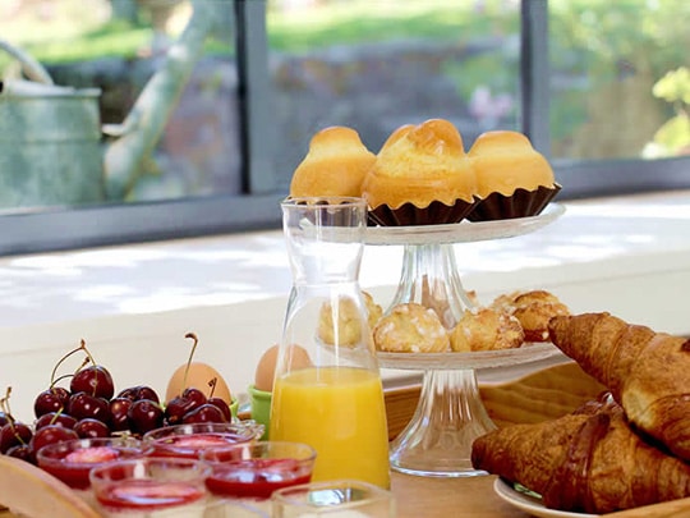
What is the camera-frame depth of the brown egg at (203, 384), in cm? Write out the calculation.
Opposite edges: (165, 395), (232, 397)
Physical size across the line of sight: about 4.9 cm
Size in the image = sqrt((232 - 165)^2 + (397 - 395)^2) = 67 px
Focal length: about 1990 px
Depth = focal length * physical size / size in the image = 1990 * 4.9 / 67 = 145.5 cm
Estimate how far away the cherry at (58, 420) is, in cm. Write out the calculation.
Opposite edges: (35, 422), (76, 421)
Physical size across the line of sight: about 2.7 cm
Size in the image = sqrt((76 - 35)^2 + (422 - 421)^2) = 41 px
Depth = focal length * physical size / size in the image = 1990 * 2.7 / 41 = 131.0 cm
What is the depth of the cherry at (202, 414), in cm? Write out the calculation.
Opposite edges: (181, 421), (229, 420)
Physical size across the line of sight: about 3.1 cm
Size in the image = sqrt((229 - 181)^2 + (421 - 420)^2) = 48 px
Depth = focal length * physical size / size in the image = 1990 * 3.1 / 48 = 128.5 cm
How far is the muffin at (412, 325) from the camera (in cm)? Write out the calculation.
Opposite edges: (374, 335), (449, 335)
Physical size across the line of sight: about 5.1 cm
Size in the image = 449 - 374 = 75 px
Depth = focal length * physical size / size in the image = 1990 * 5.1 / 75 = 135.3 cm
